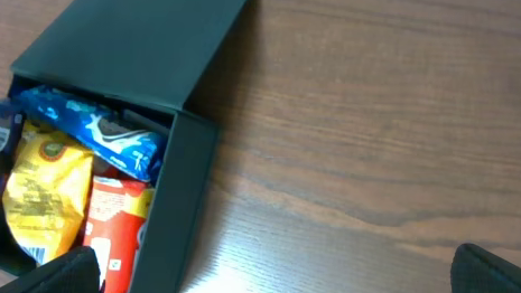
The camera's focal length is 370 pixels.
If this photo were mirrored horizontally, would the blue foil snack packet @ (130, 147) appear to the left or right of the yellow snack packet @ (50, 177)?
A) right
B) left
B)
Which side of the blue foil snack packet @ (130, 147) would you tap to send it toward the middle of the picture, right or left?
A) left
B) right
A)
